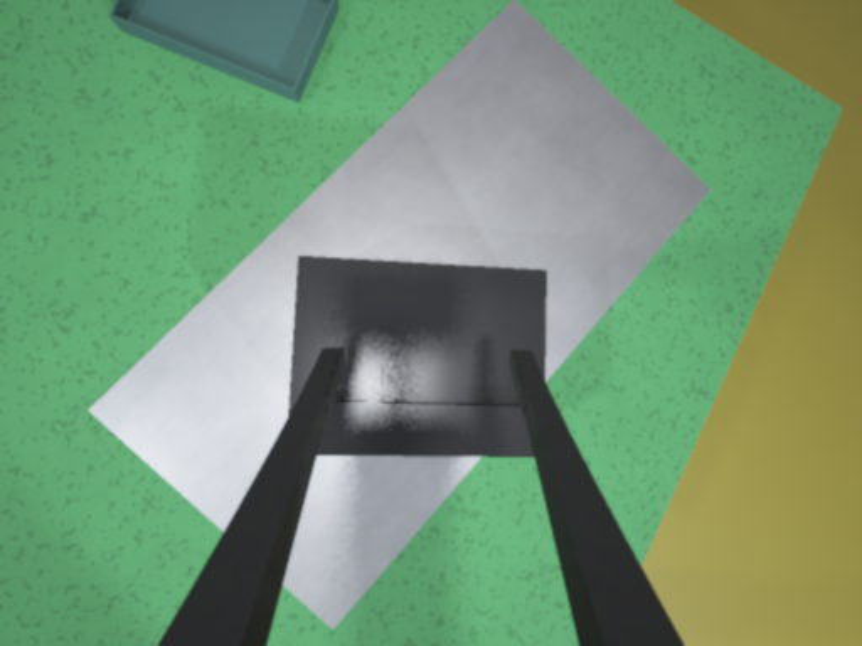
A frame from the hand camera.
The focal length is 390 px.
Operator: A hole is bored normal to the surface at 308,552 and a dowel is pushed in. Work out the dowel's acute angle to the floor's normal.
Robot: roughly 0°
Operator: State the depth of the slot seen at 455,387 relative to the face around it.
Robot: roughly 7 millimetres
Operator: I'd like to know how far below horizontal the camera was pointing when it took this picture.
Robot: roughly 83°
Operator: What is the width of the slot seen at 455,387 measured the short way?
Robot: roughly 20 millimetres
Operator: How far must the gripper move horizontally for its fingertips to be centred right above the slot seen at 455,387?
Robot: roughly 31 millimetres
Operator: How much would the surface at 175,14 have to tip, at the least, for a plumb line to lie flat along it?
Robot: roughly 90°
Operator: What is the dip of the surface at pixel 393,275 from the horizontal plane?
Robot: roughly 0°
